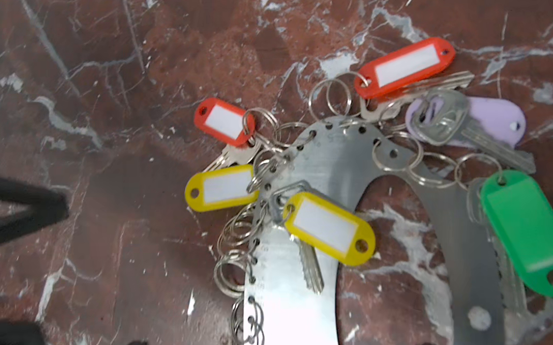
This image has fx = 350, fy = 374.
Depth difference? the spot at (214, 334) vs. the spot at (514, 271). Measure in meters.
0.057
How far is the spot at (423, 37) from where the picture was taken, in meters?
0.178
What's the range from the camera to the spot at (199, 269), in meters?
0.216
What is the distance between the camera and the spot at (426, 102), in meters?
0.170
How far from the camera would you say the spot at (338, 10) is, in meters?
0.201
